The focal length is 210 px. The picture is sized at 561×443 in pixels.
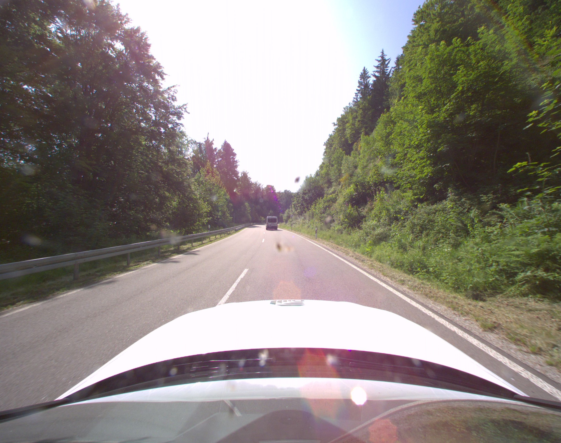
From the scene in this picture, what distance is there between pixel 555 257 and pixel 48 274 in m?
13.5

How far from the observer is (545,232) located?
4.84m

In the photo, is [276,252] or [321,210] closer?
[276,252]

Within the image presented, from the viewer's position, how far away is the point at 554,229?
4820mm

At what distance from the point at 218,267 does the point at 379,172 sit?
18.2m

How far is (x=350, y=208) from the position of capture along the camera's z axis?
18.9m

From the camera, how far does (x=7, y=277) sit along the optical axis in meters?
4.34

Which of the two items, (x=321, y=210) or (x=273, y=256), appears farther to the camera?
(x=321, y=210)

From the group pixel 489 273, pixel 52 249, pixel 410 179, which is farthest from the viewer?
pixel 410 179

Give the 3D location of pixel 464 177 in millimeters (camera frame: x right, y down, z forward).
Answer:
(9347, -2205, 10896)

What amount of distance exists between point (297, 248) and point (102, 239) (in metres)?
9.54

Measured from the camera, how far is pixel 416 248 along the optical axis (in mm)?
7853

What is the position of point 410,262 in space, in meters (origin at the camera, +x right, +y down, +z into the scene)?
(4.54, 1.50, 7.53)

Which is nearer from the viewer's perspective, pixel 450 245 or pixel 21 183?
pixel 450 245

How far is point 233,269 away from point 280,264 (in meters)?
1.68

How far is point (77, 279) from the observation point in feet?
19.1

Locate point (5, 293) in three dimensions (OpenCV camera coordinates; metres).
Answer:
(-6.86, 1.79, 5.17)

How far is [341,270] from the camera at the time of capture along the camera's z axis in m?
6.55

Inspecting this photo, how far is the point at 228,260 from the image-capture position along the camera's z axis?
8.39m

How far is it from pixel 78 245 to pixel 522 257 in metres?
16.0

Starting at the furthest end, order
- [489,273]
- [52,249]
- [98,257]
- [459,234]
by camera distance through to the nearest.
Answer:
[52,249], [459,234], [98,257], [489,273]

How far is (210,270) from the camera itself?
21.9 ft

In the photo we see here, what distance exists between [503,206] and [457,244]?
1.68 meters
